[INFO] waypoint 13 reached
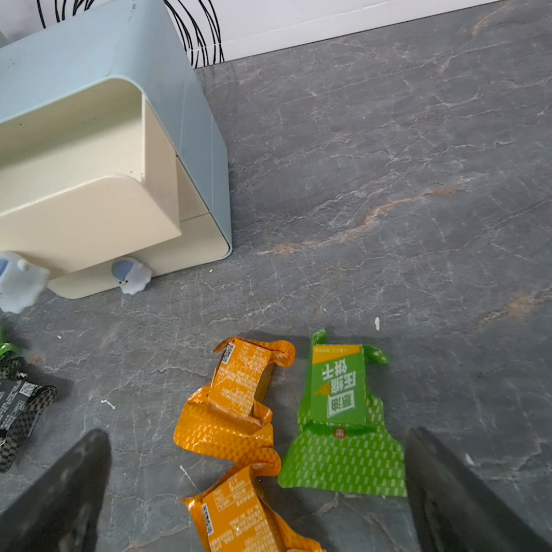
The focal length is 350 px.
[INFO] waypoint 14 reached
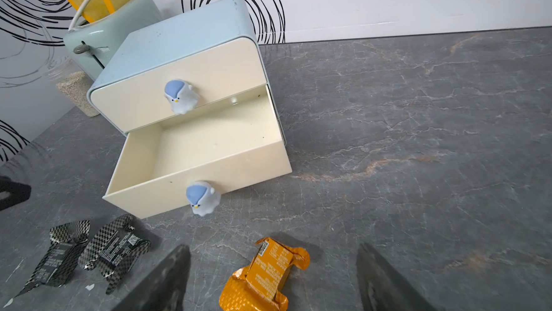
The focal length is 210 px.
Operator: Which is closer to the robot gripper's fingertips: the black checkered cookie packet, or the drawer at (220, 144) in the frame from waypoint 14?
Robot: drawer
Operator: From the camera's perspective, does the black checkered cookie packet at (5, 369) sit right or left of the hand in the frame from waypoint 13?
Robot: left
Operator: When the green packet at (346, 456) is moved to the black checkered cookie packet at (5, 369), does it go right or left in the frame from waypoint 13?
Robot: left
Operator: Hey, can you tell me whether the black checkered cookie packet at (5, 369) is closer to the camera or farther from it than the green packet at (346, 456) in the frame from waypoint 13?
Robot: farther
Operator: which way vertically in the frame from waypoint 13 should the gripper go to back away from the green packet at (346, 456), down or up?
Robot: up
